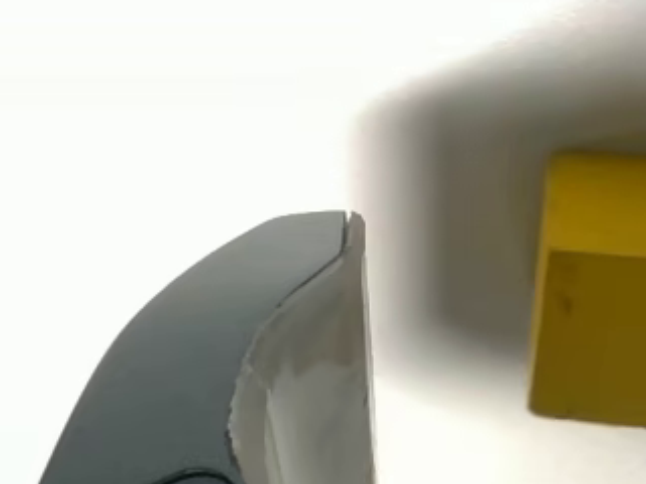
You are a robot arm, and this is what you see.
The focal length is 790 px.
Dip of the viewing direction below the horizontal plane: 54°
